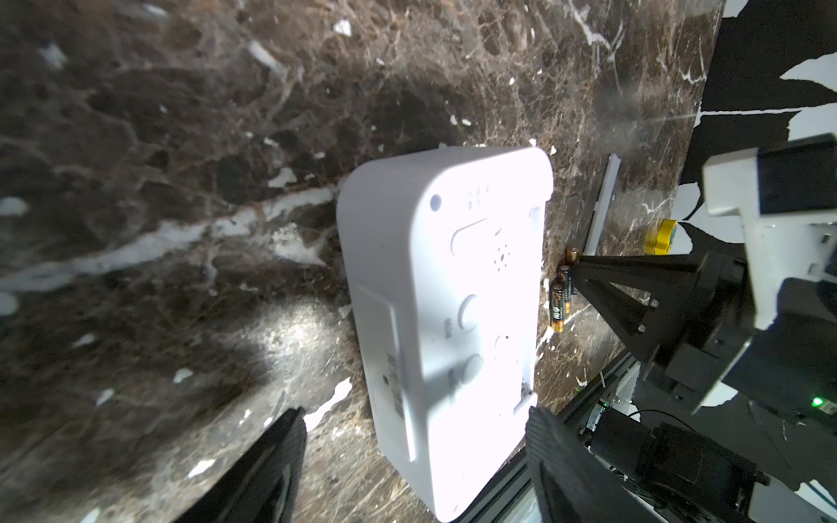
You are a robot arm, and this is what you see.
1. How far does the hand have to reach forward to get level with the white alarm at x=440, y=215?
Still 0.5 inches.
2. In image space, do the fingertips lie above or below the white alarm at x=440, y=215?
The fingertips appear below the white alarm at x=440, y=215 in the shot.
